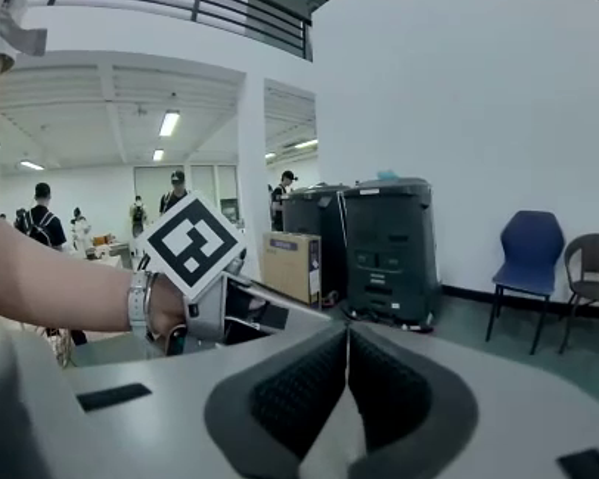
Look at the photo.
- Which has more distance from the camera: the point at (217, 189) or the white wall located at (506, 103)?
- the point at (217, 189)
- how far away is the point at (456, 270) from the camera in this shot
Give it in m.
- 1.6 m
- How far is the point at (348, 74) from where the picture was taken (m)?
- 2.1 m
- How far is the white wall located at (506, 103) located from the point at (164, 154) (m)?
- 5.7 m
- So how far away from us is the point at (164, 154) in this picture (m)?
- 4.5 m
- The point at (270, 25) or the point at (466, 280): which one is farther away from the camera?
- the point at (270, 25)
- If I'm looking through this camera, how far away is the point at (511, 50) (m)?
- 0.8 m
